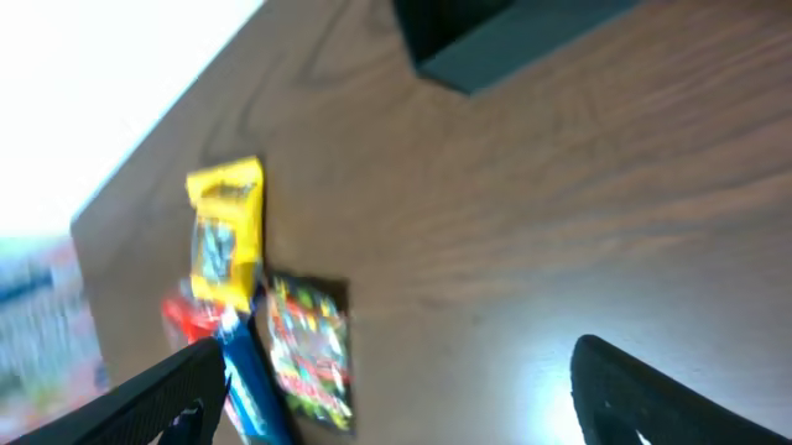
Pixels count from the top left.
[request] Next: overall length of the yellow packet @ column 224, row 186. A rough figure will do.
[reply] Roughly 0.16 m at its longest.
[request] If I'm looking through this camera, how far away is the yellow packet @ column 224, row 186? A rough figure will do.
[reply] Looks like 0.45 m.
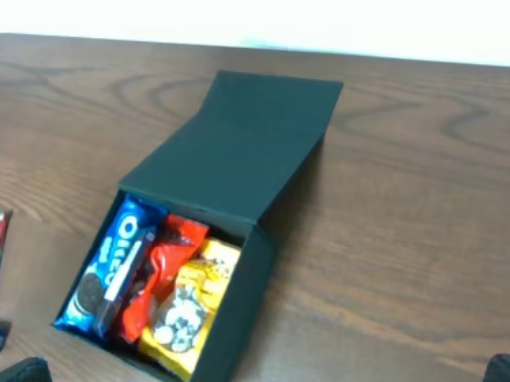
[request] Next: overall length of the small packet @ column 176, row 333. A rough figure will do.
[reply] Roughly 0.15 m at its longest.
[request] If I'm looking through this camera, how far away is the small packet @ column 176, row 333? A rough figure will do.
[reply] Looks like 0.48 m.
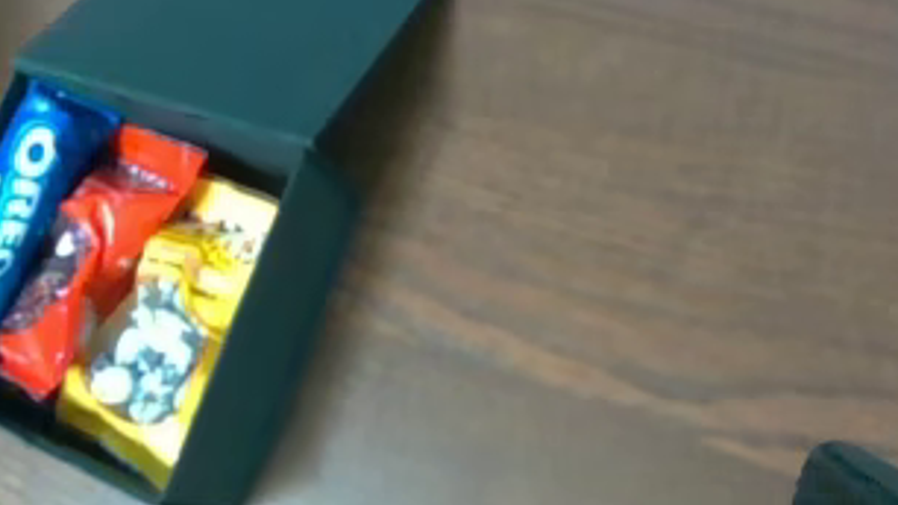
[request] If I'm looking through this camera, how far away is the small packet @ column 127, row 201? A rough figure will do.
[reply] Looks like 0.52 m.
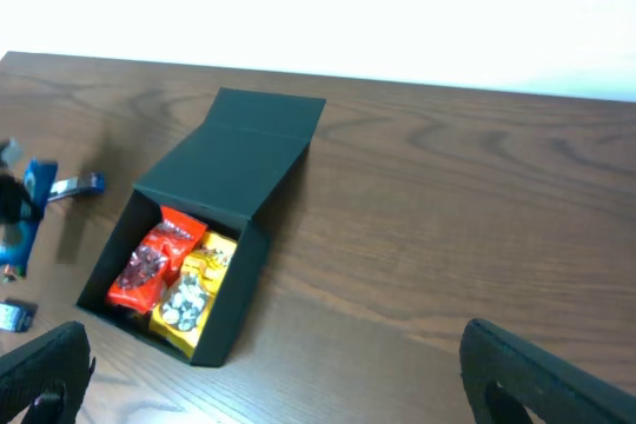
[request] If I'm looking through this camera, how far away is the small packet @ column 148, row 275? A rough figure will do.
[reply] Looks like 0.50 m.
